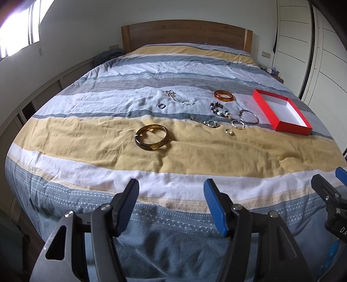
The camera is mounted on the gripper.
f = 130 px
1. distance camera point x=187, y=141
Around 28.5 centimeters.
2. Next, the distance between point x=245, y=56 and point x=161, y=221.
About 177.0 centimeters.
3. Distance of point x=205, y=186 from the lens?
Close to 10.9 centimeters.
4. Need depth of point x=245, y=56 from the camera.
That's 114.0 centimeters.
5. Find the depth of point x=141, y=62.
Roughly 93.4 centimeters from the viewpoint.
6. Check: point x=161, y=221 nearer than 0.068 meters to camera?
no
